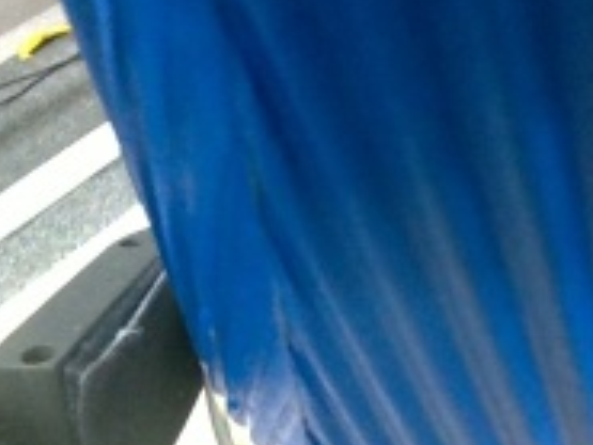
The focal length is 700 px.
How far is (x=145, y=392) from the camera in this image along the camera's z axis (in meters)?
0.083

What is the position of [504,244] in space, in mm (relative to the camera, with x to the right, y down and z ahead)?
(16, 2, 50)

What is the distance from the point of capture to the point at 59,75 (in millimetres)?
1657

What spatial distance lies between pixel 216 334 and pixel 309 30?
0.036 meters

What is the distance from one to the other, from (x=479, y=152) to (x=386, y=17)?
1.1 centimetres

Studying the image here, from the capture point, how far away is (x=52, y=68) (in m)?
1.673

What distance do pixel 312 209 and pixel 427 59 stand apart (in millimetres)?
15

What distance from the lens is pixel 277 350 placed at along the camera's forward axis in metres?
0.064

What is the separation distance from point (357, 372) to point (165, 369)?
0.032 m

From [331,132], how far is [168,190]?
0.72 inches

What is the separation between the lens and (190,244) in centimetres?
6.3

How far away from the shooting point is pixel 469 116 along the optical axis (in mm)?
45

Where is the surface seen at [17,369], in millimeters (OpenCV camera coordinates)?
(-26, 14, 72)

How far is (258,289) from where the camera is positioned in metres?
0.061

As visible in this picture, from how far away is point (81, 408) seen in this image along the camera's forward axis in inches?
2.86

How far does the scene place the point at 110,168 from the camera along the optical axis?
1.462 meters

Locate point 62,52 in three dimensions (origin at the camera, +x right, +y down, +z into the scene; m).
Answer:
(-0.531, -0.395, 1.706)
